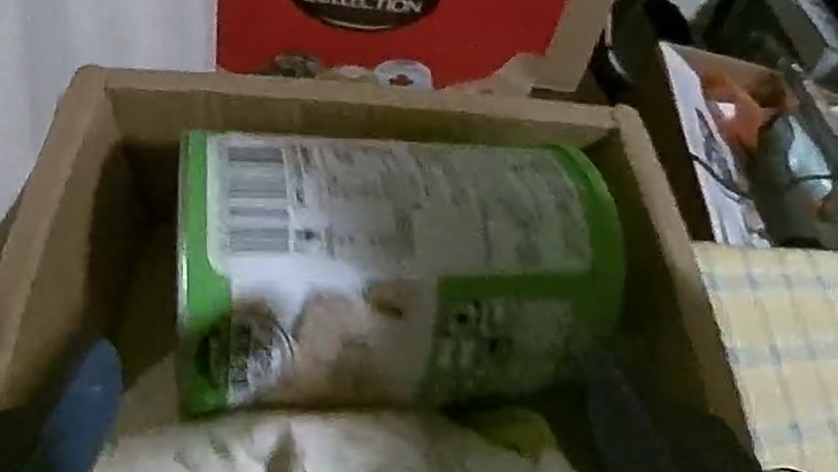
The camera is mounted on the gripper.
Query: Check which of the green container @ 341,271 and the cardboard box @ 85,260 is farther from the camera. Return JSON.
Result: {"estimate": "cardboard box"}
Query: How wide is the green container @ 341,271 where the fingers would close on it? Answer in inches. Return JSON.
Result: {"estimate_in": 3}
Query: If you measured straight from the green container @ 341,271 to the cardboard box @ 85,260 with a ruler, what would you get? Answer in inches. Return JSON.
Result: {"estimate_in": 4}
